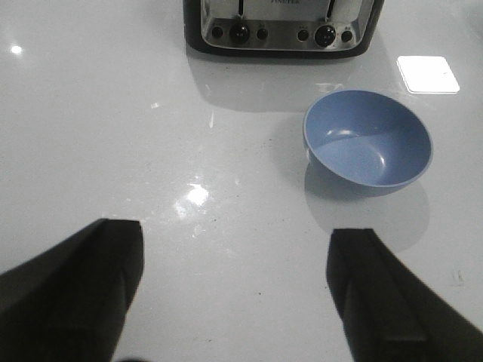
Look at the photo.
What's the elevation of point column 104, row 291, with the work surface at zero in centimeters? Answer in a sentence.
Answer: It's 27.1 cm up.
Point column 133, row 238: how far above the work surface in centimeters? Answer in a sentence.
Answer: Its height is 25.7 cm.
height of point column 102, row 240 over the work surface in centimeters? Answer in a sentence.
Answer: Its height is 25.9 cm.
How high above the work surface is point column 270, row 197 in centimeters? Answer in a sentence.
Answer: Its height is 0.0 cm.
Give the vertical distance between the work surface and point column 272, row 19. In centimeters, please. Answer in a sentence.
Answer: Its height is 6.6 cm.
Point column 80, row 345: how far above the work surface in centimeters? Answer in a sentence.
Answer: It's 27.4 cm up.
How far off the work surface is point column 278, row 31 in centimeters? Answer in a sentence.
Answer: Its height is 5.3 cm.
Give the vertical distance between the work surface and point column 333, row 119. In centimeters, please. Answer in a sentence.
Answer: It's 2.5 cm up.
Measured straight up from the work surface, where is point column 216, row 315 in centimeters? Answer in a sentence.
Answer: Its height is 0.0 cm.
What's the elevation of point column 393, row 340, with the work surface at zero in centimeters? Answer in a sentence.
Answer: Its height is 27.8 cm.
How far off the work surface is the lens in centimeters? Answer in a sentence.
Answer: The camera is at 35.3 cm.
